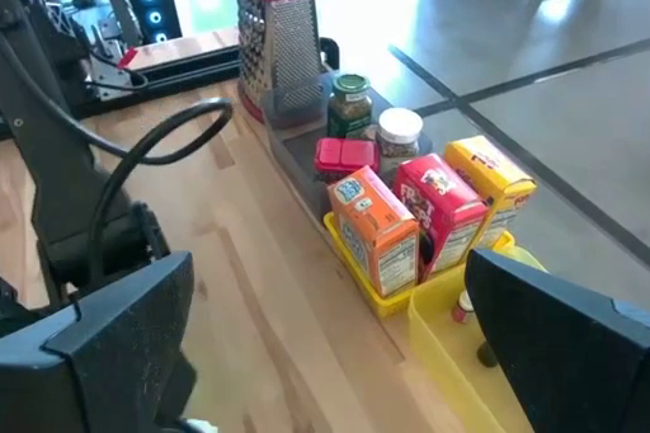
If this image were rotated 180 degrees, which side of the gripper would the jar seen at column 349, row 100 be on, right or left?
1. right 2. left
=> 2
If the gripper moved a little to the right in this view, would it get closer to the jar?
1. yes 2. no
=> 1
